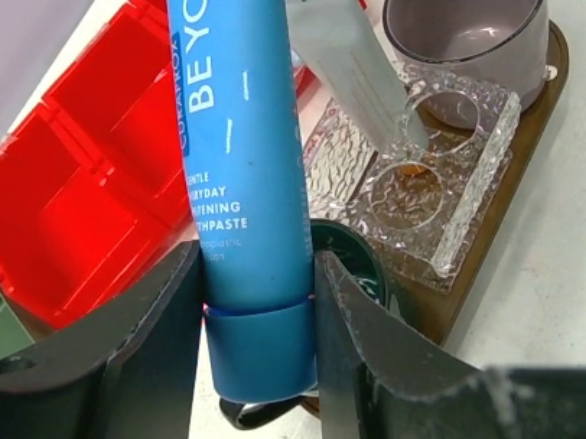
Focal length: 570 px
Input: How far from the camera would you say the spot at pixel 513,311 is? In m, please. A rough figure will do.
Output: Depth: 0.35 metres.
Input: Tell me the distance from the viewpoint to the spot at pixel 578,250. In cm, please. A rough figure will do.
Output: The depth is 35 centimetres.
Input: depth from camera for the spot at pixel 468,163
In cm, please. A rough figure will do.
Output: Close to 29 centimetres.
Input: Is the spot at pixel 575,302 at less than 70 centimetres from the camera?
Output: Yes.
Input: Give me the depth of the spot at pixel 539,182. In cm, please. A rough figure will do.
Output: Estimated at 37 centimetres.
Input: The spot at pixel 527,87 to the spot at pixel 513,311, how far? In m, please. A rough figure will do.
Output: I'd say 0.14 metres.
